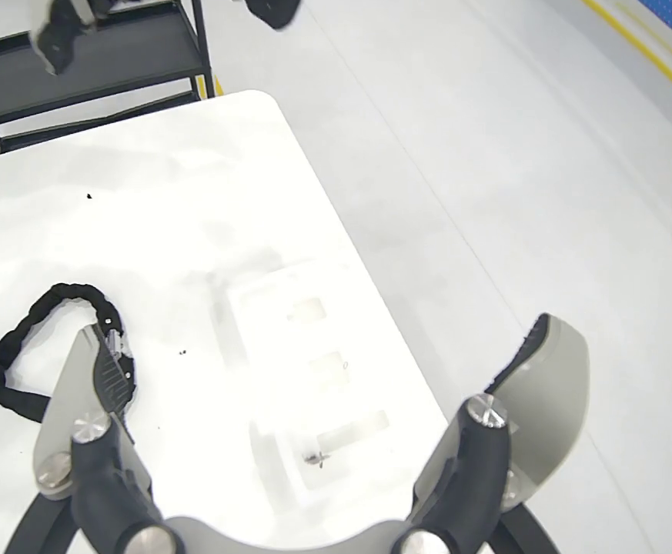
3D distance between the surface at (161,89) and the surface at (541,545): 173.1 centimetres.
point-to-point distance the surface at (110,432)–the surface at (571,349): 11.0 centimetres.
estimated 3D distance, the surface at (620,459) to the surface at (630,552): 25.8 centimetres.
distance to the surface at (576,68) minus distance to the surface at (630,552): 94.4 centimetres.
the surface at (571,349)-to-surface at (161,89) depth gap: 133.1 centimetres.
camera range gap the surface at (620,459) over the surface at (541,545): 103.6 centimetres.
estimated depth of the surface at (110,432): 7.8 centimetres.
